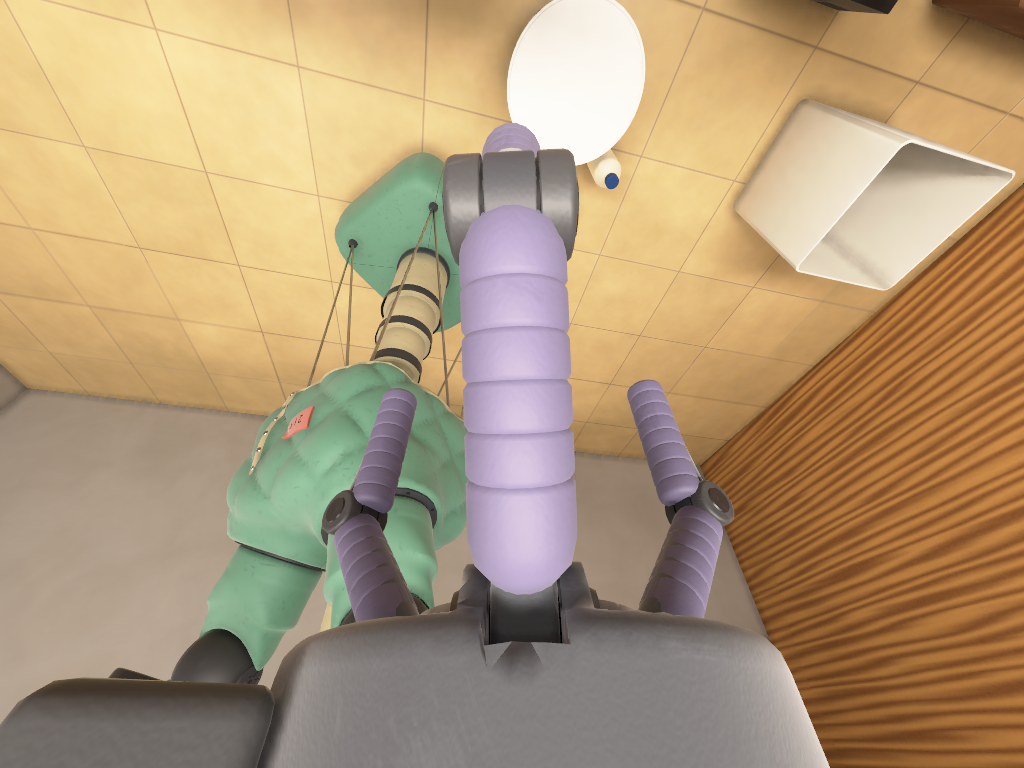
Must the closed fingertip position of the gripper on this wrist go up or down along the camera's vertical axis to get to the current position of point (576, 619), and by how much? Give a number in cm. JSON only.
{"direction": "down", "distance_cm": 4.1}

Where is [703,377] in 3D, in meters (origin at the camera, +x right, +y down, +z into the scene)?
(1.002, -0.034, 1.929)

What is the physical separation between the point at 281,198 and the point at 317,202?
0.118 meters

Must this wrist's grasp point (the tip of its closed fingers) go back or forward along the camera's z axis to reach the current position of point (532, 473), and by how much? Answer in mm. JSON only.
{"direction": "back", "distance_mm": 92}

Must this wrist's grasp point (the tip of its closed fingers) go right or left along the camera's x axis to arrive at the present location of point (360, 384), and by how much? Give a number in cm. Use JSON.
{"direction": "left", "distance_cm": 25.1}

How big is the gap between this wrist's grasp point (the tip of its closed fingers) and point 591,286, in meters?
1.478

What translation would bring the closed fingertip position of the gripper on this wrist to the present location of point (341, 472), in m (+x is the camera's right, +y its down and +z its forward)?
(-0.239, 0.139, 0.380)

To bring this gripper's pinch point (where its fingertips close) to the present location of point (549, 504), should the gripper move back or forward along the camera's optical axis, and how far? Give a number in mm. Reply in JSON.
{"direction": "back", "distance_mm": 91}

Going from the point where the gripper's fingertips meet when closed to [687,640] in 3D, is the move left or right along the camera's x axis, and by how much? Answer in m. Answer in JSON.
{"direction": "right", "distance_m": 0.016}

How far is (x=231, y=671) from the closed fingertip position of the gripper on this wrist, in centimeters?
72.9

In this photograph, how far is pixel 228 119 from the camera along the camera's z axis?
43.01 inches

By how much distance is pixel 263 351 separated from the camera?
176.7 centimetres

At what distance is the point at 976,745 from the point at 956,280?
1559 mm

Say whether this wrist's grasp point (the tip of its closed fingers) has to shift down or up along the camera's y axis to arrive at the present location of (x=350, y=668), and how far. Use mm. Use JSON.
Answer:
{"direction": "down", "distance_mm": 47}

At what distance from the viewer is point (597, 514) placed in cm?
216.6

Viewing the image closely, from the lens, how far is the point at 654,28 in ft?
3.143

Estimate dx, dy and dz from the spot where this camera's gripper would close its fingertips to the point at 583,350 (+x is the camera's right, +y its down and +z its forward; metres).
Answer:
(0.343, -0.145, 1.650)

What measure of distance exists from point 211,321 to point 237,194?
667 mm

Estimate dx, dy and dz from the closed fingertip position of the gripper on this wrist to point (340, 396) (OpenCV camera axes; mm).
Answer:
(-279, 36, 462)

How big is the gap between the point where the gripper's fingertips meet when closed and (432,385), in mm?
1871
